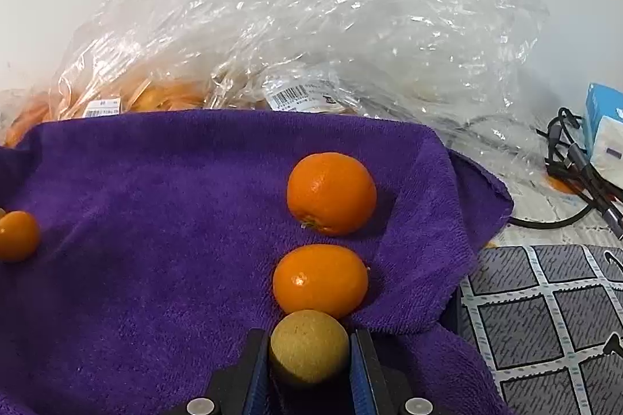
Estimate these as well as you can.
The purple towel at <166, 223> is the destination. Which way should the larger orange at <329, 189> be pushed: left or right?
left
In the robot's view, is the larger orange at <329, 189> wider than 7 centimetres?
No.
